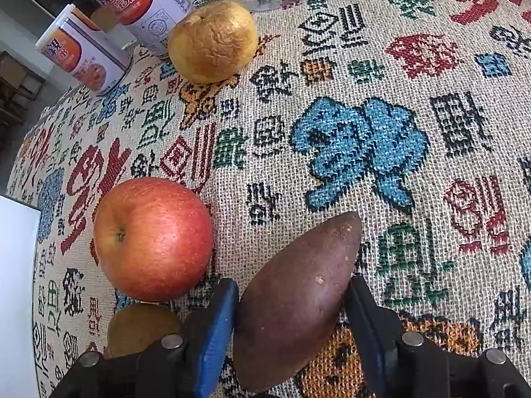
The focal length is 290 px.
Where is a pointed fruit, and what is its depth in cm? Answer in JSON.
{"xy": [297, 302], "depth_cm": 10.5}
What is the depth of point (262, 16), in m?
0.22
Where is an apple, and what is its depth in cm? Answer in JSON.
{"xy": [153, 239], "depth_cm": 12.0}
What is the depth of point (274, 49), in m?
0.20
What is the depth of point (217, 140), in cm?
18.9
